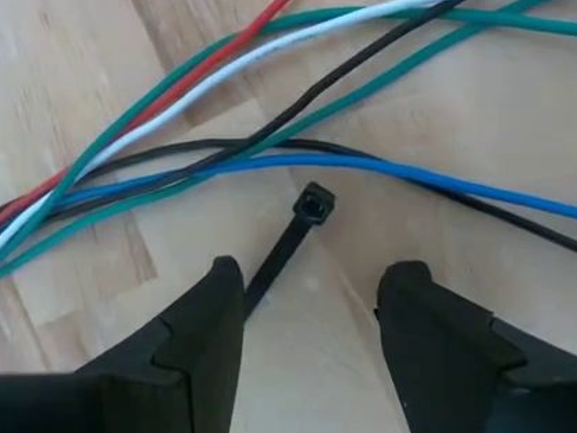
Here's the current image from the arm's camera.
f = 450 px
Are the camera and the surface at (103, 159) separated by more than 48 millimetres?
Yep
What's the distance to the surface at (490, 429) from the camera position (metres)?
About 0.062 metres.
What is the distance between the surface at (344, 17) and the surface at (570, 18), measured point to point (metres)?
0.048 metres
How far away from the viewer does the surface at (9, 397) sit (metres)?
The depth is 0.033 metres.
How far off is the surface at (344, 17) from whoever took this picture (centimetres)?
The depth is 10.0 centimetres.
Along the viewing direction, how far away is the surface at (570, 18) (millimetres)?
About 96 millimetres from the camera.
